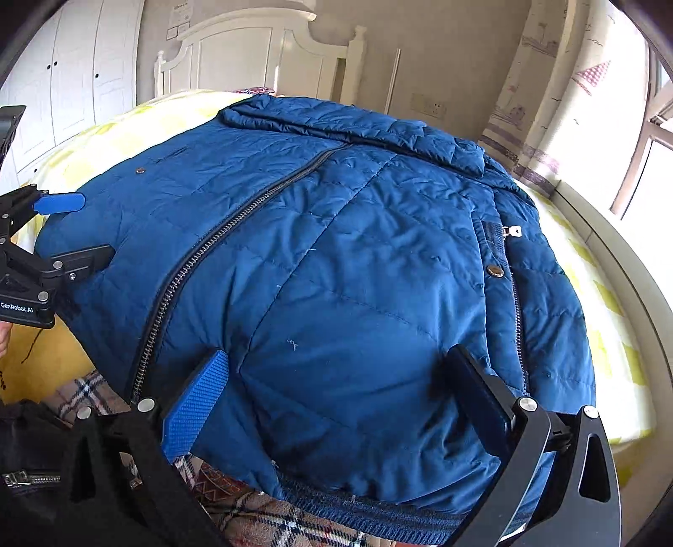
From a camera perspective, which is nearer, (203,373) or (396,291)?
(203,373)

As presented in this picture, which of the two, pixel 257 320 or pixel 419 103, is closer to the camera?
pixel 257 320

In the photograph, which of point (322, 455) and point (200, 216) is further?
point (200, 216)

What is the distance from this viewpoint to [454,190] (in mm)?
242

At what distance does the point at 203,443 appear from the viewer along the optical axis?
0.078 m

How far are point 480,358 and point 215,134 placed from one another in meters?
0.399

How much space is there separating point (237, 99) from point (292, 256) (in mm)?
647

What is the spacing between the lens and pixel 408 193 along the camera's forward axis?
204 millimetres

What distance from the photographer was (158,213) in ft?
0.440

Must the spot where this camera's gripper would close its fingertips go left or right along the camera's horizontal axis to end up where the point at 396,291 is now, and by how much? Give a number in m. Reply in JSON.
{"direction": "right", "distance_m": 0.026}

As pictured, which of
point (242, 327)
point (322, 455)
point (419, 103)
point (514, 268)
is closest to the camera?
point (322, 455)

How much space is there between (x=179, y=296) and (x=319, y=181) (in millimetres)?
134

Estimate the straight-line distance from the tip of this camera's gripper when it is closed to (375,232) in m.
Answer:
0.069

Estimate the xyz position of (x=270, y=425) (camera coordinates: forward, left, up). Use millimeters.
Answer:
(82, 25, -55)

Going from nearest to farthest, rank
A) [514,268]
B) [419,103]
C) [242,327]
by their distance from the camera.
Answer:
[242,327] → [514,268] → [419,103]

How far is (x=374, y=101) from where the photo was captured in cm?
105.6

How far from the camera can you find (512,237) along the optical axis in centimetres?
19.9

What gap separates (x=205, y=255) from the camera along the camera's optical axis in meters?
0.117

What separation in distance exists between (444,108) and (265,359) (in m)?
1.333

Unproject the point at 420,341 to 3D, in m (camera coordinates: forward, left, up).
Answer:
(0.102, -0.035, -0.028)

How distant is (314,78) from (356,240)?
133.1cm

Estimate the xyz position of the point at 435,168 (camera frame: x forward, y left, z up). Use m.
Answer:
(0.276, -0.118, 0.131)

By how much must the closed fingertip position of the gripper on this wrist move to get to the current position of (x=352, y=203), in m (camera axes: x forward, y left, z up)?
(0.041, -0.009, 0.087)

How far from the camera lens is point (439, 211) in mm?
194

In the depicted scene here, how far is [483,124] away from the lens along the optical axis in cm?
94.8

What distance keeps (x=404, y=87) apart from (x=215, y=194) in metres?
1.244

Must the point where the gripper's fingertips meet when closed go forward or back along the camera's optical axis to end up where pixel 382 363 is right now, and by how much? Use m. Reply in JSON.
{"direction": "back", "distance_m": 0.035}
